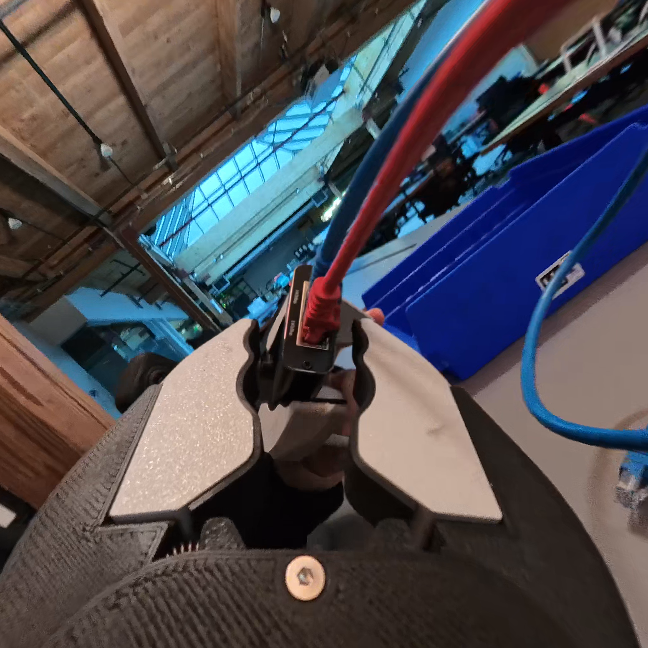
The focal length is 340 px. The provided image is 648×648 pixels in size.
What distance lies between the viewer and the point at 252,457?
7.0 centimetres

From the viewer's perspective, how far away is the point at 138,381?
21.1 cm

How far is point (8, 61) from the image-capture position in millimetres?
2499

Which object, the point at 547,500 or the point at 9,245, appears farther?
the point at 9,245

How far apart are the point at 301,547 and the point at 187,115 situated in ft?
18.511

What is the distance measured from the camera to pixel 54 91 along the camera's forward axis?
2857 mm

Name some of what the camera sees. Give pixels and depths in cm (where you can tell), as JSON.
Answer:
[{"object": "red cable", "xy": [425, 108]}, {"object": "blue bin", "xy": [533, 268], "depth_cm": 33.1}, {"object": "red plug", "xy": [321, 312], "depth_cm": 11.5}, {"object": "blue cable", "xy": [538, 323]}, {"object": "loose blue plug", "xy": [637, 477], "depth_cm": 17.0}, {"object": "table", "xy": [598, 355], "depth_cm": 26.6}]

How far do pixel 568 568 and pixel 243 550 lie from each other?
53mm

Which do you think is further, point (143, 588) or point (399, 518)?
point (399, 518)

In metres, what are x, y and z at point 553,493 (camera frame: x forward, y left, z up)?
(0.067, -0.045, -0.034)

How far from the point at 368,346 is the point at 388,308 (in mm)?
428

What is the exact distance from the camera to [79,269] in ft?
15.573

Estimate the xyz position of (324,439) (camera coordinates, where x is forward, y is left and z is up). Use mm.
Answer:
(140, 0, -50)

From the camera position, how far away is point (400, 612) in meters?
0.045

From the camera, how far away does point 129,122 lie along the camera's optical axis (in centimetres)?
392.3

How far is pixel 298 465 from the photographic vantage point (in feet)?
0.701

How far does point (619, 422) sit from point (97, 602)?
0.891 feet
